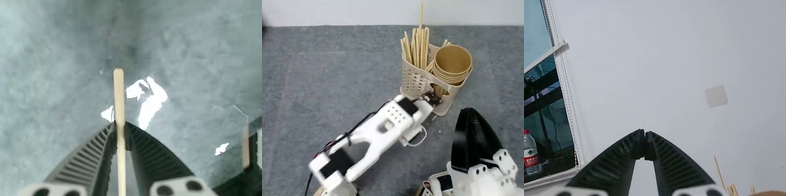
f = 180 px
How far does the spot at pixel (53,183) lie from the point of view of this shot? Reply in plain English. Measured from the camera, the spot at pixel (53,183) is 7.6 centimeters away.
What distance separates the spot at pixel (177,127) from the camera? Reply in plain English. Seen from the camera, the spot at pixel (177,127) lies at a depth of 17.1 centimeters.
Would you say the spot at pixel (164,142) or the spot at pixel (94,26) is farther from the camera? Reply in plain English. Of the spot at pixel (164,142) and the spot at pixel (94,26), the one sitting further away is the spot at pixel (164,142).
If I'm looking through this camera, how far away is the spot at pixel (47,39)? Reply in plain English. The distance between the lens and the spot at pixel (47,39) is 13.4 centimeters.
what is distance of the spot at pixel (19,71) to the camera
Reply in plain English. The range from the camera to the spot at pixel (19,71) is 14.7 centimeters.
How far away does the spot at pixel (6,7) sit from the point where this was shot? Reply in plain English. In this image, the depth of the spot at pixel (6,7) is roughly 12.4 centimeters.
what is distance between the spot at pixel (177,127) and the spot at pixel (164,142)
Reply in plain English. The distance from the spot at pixel (177,127) to the spot at pixel (164,142) is 2.1 centimeters.
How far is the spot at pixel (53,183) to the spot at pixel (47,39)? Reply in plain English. distance from the spot at pixel (53,183) to the spot at pixel (47,39) is roughly 10.1 centimeters
